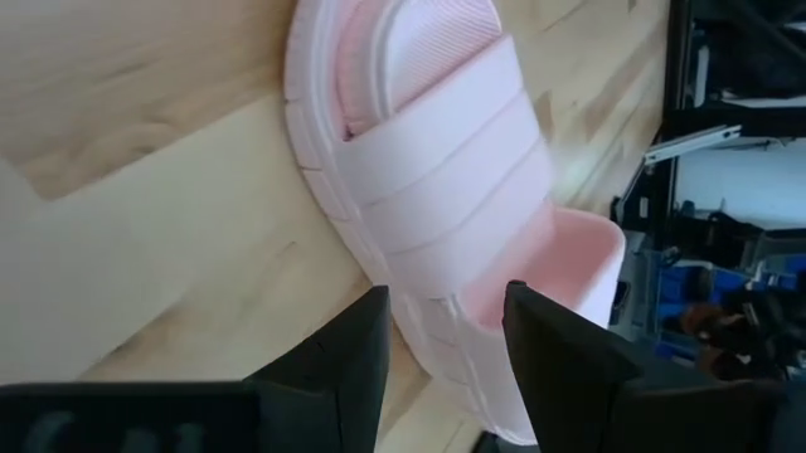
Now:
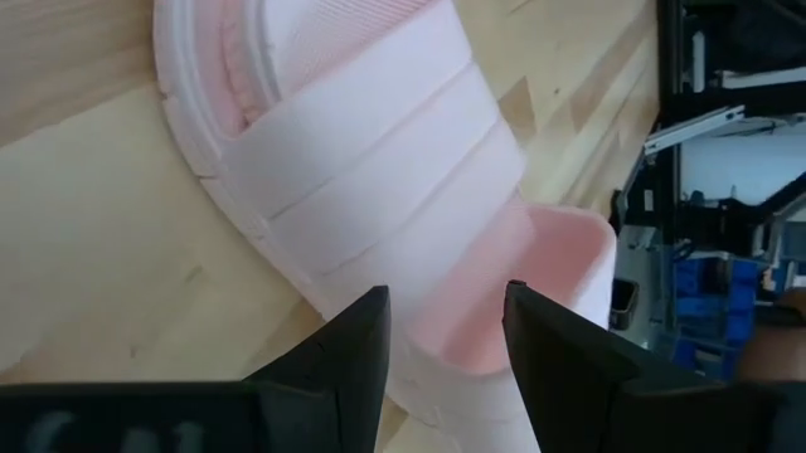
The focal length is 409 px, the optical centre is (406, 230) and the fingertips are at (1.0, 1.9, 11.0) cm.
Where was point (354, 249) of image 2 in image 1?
[426, 237]
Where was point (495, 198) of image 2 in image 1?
[531, 203]
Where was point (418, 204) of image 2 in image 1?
[475, 205]
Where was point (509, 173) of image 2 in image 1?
[543, 183]
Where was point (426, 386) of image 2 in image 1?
[465, 348]
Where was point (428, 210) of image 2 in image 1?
[482, 211]
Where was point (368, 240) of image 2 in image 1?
[438, 231]
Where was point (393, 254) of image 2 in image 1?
[455, 243]
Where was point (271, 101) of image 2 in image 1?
[379, 116]
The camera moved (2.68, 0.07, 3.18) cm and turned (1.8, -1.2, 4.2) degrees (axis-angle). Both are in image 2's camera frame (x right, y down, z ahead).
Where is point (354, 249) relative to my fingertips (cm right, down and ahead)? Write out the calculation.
Same point in image 1: (426, 237)
Lens distortion: small
Without the rotation = (426, 237) rotated by (-1.8, 1.2, -4.2) degrees = (436, 248)
Disparity in x = 436 - 354 = 82 px
Pixels from centre = 436 - 406 = 30 px
Depth = (focal length * move right - pixels from centre * move ahead) / disparity = (409 * 2.68 - 30 * 3.18) / 82 = (1096.12 - 95.4) / 82 = 1000.72 / 82 = 12.2 cm
Right of the camera = (x - centre x) * depth / focal length = (354 - 406) * 12.2 / 409 = -1.6 cm
Down from the camera = (y - centre y) * depth / focal length = (249 - 230) * 12.2 / 409 = 0.6 cm
From the fingertips = (right, down, depth) - fingertips = (-1.6, 0.6, 12.2) - (1.0, 1.9, 11.0) = (-2.6, -1.3, 1.2) cm
Between the fingers? no
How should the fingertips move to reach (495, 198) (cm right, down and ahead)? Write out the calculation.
Same point in image 1: (531, 203)
Lens distortion: small
Without the rotation = (531, 203) rotated by (-1.8, 1.2, -4.2) degrees = (538, 206)
Disparity in x = 538 - 495 = 43 px
Pixels from centre = 538 - 406 = 132 px
Depth = (focal length * move right - pixels from centre * move ahead) / disparity = (409 * 2.68 - 132 * 3.18) / 43 = (1096.12 - 419.76) / 43 = 676.36 / 43 = 15.7 cm
Right of the camera = (x - centre x) * depth / focal length = (495 - 406) * 15.7 / 409 = 3.4 cm
Down from the camera = (y - centre y) * depth / focal length = (198 - 230) * 15.7 / 409 = -1.2 cm
From the fingertips = (right, down, depth) - fingertips = (3.4, -1.2, 15.7) - (1.0, 1.9, 11.0) = (2.4, -3.1, 4.7) cm
Between the fingers? no
